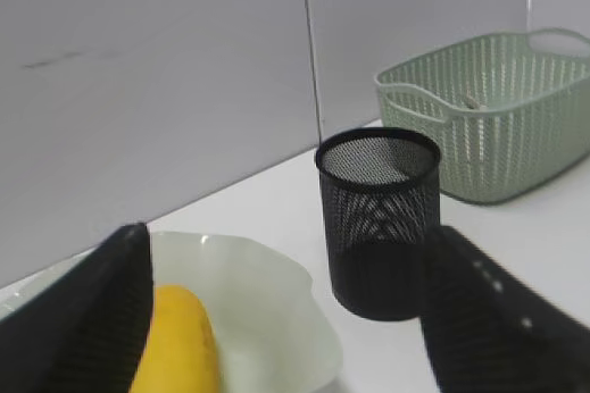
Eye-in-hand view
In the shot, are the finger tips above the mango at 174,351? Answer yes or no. Yes
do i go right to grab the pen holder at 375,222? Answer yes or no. Yes
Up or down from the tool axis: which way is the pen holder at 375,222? Down
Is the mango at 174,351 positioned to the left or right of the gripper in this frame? Left
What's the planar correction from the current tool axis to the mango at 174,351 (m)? Left: 0.053 m, down: 0.147 m
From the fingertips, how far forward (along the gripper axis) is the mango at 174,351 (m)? Approx. 0.127 m
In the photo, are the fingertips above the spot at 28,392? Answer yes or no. Yes
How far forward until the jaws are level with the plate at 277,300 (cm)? Approx. 17.0 cm
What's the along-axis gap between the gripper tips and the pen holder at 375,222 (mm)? Approx. 193 mm
